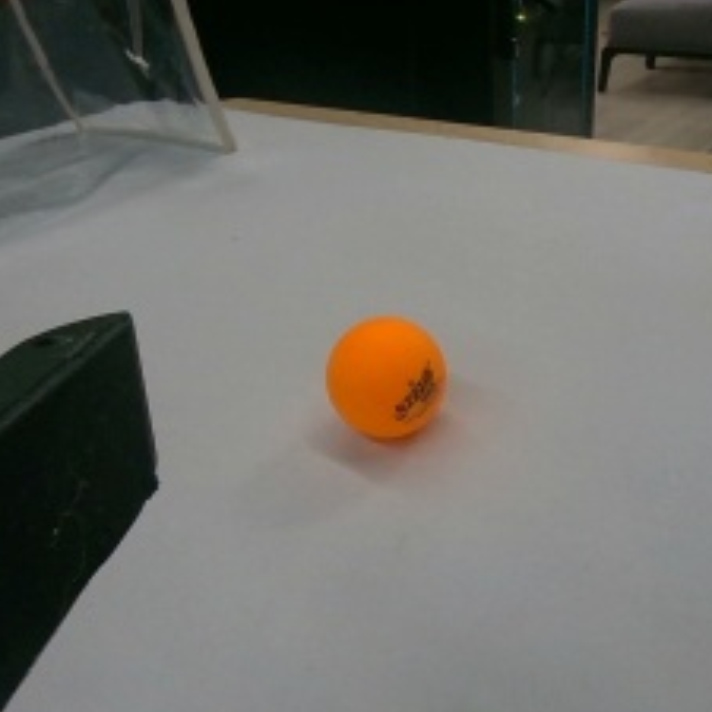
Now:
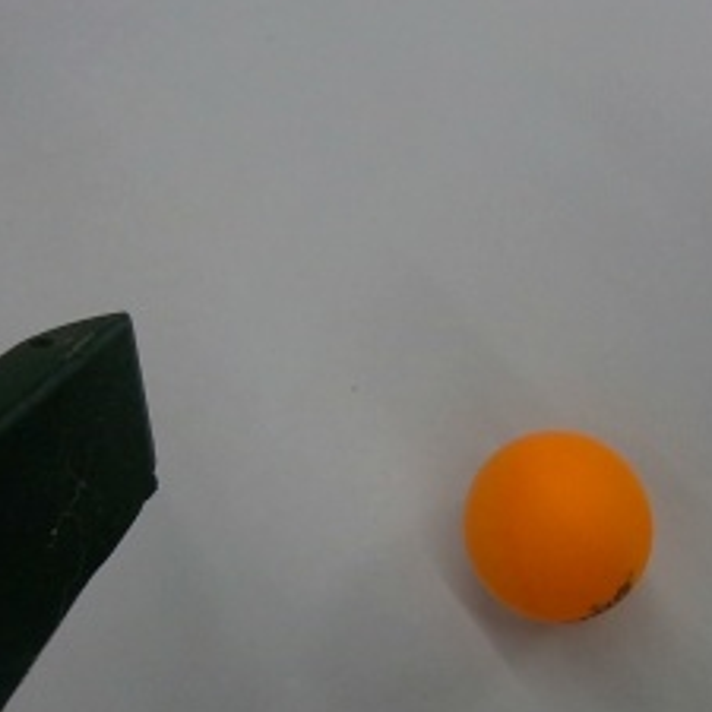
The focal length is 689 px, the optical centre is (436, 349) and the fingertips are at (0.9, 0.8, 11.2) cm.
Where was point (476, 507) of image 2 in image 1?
[332, 364]
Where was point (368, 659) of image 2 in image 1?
[277, 505]
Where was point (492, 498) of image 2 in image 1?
[340, 353]
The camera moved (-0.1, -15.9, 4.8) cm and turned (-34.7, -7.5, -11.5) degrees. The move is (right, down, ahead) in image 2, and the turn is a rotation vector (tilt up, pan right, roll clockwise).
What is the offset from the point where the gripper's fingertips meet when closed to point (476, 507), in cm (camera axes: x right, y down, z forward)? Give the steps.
In image 1: (332, 364)
Lens distortion: small
Corrected for the turn = (332, 364) rotated by (34.7, 7.5, 11.5) degrees = (461, -118)
Shift in y = -118 - 507 = -625 px
Pixels from centre = -118 - 349 = -467 px
Depth = (focal length * move down - pixels from centre * move ahead) / shift = (689 * (-15.9) - (-467) * 4.8) / (-625) = (-10955.1 - (-2241.6)) / (-625) = -8713.5 / (-625) = 13.9 cm
Right of the camera = (x - centre x) * depth / focal length = (476 - 436) * 13.9 / 689 = 0.8 cm
Down from the camera = (y - centre y) * depth / focal length = (507 - 349) * 13.9 / 689 = 3.2 cm
From the fingertips = (right, down, depth) - fingertips = (0.8, 3.2, 13.9) - (0.9, 0.8, 11.2) = (-0.1, 2.4, 2.7) cm
Is that point where the fingertips would close? no
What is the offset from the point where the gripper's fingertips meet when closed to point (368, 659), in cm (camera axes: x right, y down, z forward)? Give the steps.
In image 1: (277, 505)
Lens distortion: small
Corrected for the turn = (277, 505) rotated by (34.7, 7.5, 11.5) degrees = (380, 47)
Shift in y = 47 - 659 = -612 px
Pixels from centre = 47 - 349 = -302 px
Depth = (focal length * move down - pixels from centre * move ahead) / shift = (689 * (-15.9) - (-302) * 4.8) / (-612) = (-10955.1 - (-1449.6)) / (-612) = -9505.5 / (-612) = 15.5 cm
Right of the camera = (x - centre x) * depth / focal length = (368 - 436) * 15.5 / 689 = -1.5 cm
Down from the camera = (y - centre y) * depth / focal length = (659 - 349) * 15.5 / 689 = 7.0 cm
From the fingertips = (right, down, depth) - fingertips = (-1.5, 7.0, 15.5) - (0.9, 0.8, 11.2) = (-2.4, 6.2, 4.3) cm
Is that point where the fingertips would close? no
